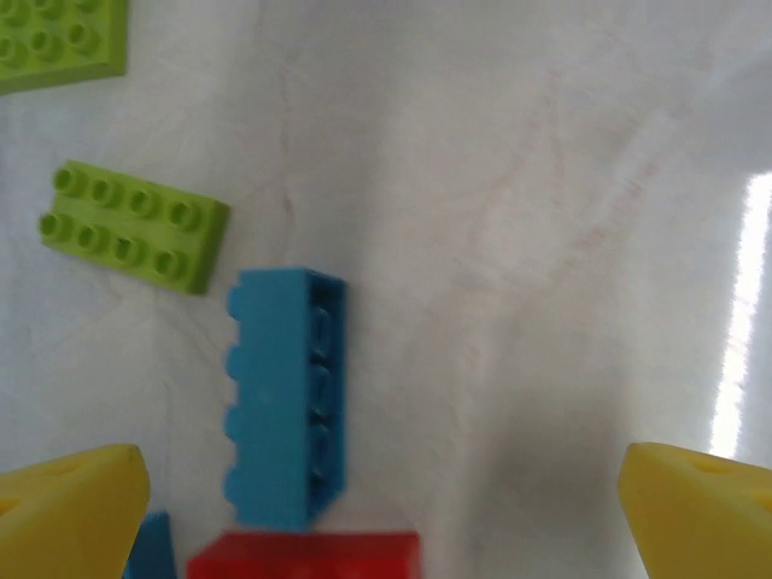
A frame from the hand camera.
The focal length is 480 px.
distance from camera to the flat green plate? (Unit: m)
Approx. 0.171 meters.
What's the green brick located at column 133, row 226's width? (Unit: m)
Approx. 0.031 meters.
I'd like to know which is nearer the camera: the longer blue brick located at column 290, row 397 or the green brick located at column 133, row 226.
The longer blue brick.
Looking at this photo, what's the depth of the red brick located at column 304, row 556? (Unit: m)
Approx. 0.126 meters.
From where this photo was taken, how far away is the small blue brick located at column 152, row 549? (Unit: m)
Approx. 0.146 meters.
